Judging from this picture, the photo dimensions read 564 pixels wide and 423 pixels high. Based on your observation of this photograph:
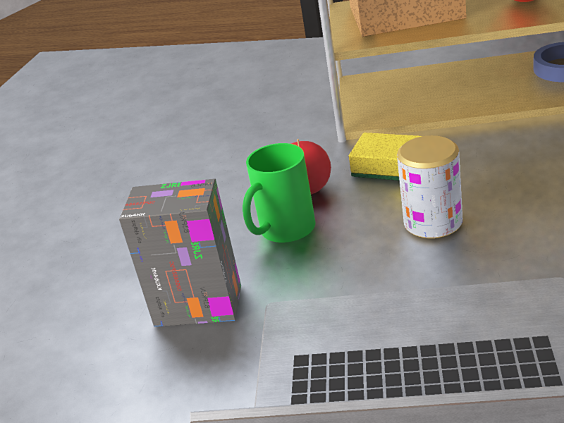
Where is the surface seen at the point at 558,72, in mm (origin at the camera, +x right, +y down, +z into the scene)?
(428, -215, 1305)

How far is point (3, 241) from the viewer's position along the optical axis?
1.211 meters

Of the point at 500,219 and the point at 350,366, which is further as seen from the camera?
the point at 500,219

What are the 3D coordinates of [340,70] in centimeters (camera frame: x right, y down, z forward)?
(10.1, -24.1, 144.8)

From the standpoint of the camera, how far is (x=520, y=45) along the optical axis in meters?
1.474

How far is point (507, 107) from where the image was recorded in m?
1.273

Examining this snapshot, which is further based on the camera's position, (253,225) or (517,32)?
(517,32)

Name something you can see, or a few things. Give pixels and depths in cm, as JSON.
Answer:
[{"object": "mug", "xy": [279, 193], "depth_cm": 105.5}, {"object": "laptop", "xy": [412, 357], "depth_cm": 86.9}, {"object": "box", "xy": [182, 252], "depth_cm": 93.1}, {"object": "can", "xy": [430, 186], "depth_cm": 100.5}]

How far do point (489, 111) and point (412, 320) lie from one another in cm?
47.7

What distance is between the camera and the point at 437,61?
4.836 feet

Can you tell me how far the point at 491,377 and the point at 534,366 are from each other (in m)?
0.045

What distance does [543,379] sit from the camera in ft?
2.674

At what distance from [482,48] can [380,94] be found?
24.3cm

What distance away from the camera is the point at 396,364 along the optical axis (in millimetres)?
863

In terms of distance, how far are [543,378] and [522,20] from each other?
0.588m

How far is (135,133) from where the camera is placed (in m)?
1.431

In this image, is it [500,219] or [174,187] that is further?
[500,219]

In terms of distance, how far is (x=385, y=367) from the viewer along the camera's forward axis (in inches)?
33.95
